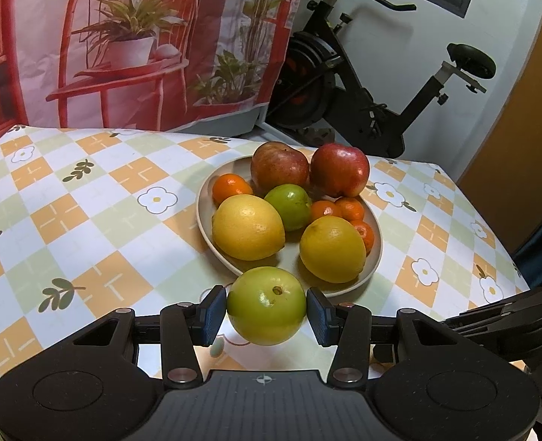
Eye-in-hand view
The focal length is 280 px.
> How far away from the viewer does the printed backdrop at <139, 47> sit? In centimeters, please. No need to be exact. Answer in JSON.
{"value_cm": 60}
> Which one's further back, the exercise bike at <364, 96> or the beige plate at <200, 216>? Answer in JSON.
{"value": "exercise bike"}
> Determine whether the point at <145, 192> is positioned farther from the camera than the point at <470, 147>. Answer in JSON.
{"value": false}
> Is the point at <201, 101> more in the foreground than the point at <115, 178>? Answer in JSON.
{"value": false}
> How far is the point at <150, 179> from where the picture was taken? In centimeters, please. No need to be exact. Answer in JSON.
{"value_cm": 30}
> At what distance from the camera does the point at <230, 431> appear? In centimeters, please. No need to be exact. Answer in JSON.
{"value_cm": 4}
